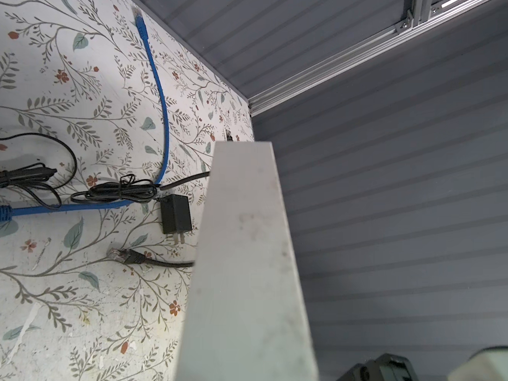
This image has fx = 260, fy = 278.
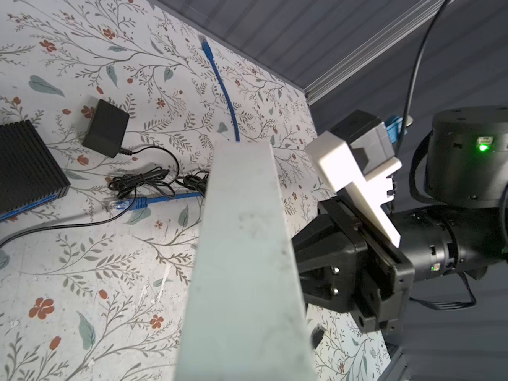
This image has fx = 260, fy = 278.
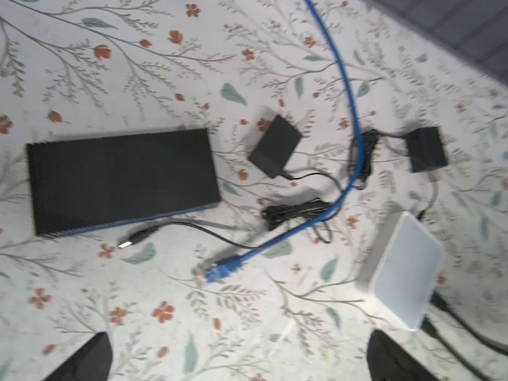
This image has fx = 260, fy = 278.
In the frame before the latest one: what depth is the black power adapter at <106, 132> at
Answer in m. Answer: Looks like 0.281 m.
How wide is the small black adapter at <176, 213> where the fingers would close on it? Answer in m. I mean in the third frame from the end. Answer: 0.040 m or so.
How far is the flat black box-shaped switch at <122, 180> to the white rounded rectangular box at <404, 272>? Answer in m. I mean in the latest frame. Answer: I get 0.293 m.
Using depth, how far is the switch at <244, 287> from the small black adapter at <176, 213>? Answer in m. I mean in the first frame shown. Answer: About 0.315 m.
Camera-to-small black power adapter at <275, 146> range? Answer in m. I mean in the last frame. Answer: I'd estimate 0.256 m.
